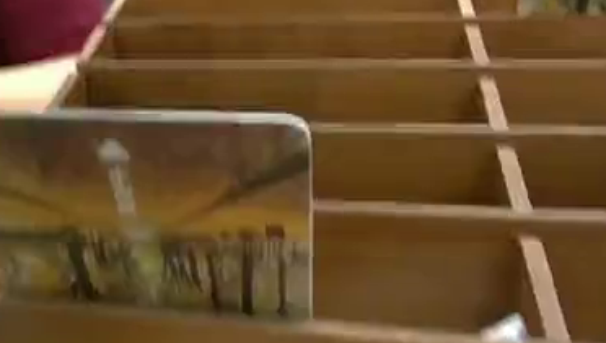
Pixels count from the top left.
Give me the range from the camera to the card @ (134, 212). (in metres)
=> 0.103 metres
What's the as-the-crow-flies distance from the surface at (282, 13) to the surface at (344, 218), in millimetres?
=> 95 millimetres
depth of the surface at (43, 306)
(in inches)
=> 4.5 inches
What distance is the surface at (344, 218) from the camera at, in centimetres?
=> 13.2 centimetres
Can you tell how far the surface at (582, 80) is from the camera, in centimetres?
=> 16.8 centimetres
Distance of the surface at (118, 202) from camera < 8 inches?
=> Yes
